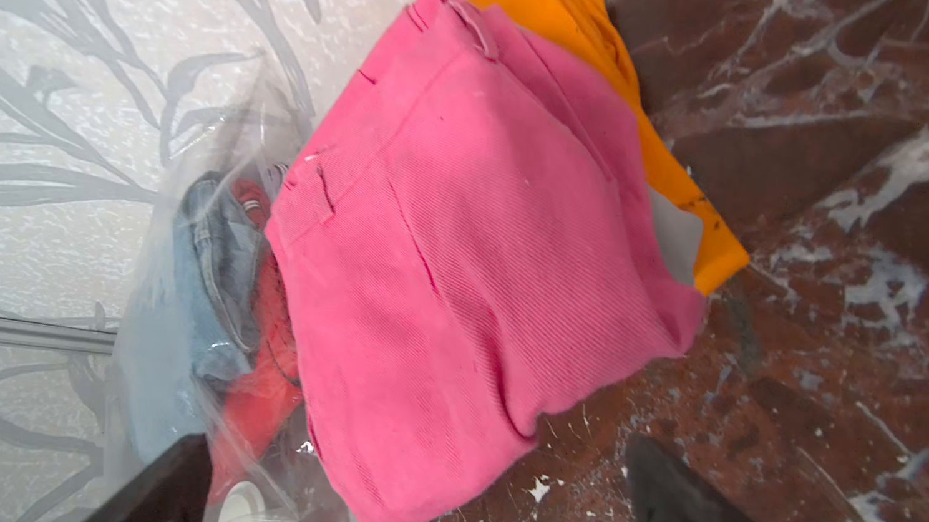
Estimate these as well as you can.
Question: The gripper must shift which way to line up with the pink cloth at (x=482, y=288), left or right?
Answer: right

Question: Robot, how far forward along the gripper's pointing direction is the pink cloth at (x=482, y=288) from your fingertips?
Answer: approximately 84 millimeters

